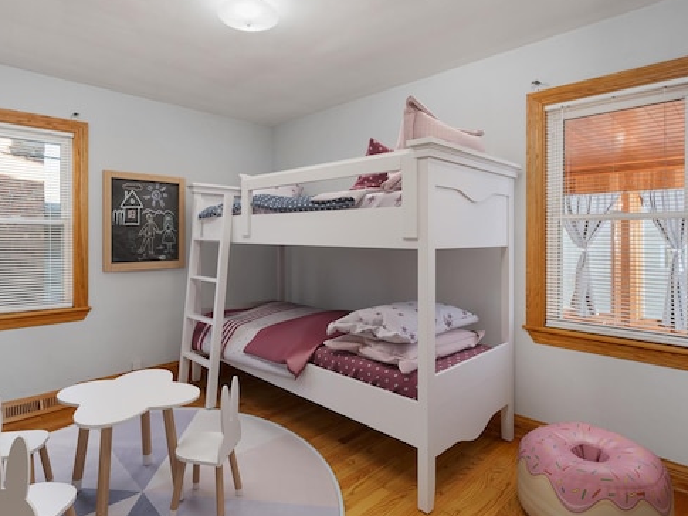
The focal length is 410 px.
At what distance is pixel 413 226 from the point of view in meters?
1.79

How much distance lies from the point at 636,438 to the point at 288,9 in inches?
107

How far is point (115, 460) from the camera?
6.68 feet

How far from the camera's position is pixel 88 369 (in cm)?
288

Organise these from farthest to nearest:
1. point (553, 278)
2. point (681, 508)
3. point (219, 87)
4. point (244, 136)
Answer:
1. point (244, 136)
2. point (219, 87)
3. point (553, 278)
4. point (681, 508)

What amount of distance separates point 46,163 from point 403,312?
2.63 meters

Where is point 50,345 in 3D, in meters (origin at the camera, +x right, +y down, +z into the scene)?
(-2.06, 0.61, 2.70)

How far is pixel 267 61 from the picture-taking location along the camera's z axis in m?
2.56

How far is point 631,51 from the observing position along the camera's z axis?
217 centimetres

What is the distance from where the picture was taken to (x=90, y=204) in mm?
2874

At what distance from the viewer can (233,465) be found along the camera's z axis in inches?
71.5

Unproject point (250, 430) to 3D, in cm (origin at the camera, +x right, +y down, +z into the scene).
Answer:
(-58, 105, 248)

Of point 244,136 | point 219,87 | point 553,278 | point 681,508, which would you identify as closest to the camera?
point 681,508

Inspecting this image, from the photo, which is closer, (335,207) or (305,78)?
(335,207)

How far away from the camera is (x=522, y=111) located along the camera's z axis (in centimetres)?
251

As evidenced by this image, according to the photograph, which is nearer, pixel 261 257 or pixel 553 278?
pixel 553 278

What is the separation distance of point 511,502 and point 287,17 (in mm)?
2514

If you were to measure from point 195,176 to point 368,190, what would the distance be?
202cm

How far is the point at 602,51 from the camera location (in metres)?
2.25

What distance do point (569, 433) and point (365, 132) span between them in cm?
238

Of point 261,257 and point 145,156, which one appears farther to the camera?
point 261,257

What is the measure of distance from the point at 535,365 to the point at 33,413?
3.19 meters

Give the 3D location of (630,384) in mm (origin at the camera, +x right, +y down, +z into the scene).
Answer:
(1416, 634, 2214)
